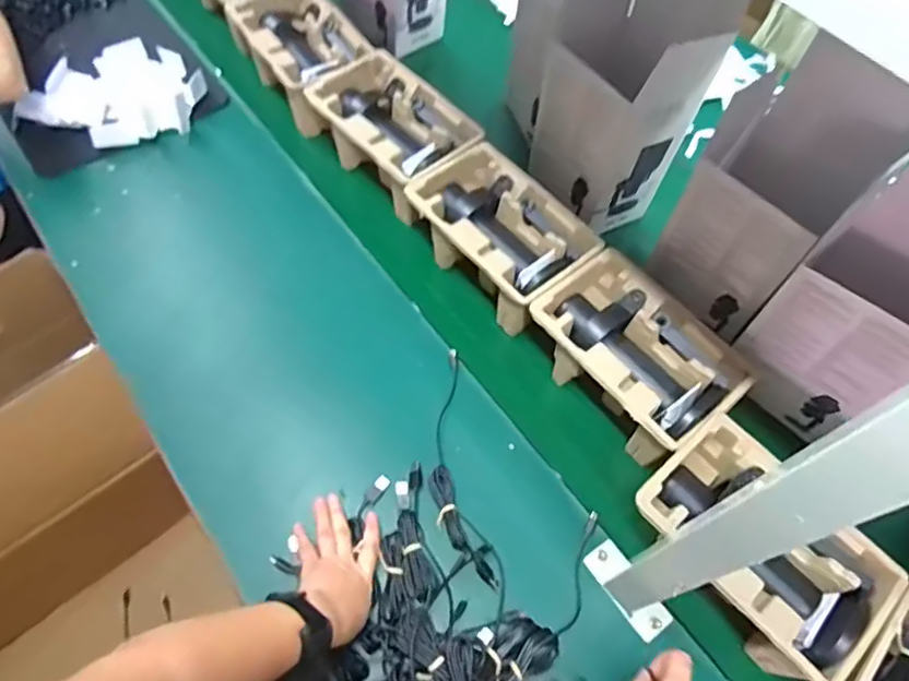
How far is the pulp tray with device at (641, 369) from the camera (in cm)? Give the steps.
Opposite edges: (559, 283), (704, 425)
Actual size ~ 23.9 cm
Size in pixels = sqrt((704 - 559)**2 + (425 - 283)**2) = 203 px
Focal length ~ 620 px
Distance from the camera = focal length * actual size / size in pixels = 620 * 23.9 / 203 = 73.0 cm
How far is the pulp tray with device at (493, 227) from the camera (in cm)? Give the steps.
Opposite edges: (429, 171), (549, 288)
Actual size ~ 22.2 cm
Size in pixels = sqrt((549 - 429)**2 + (288 - 171)**2) = 168 px
Distance from the camera = focal length * actual size / size in pixels = 620 * 22.2 / 168 = 81.9 cm
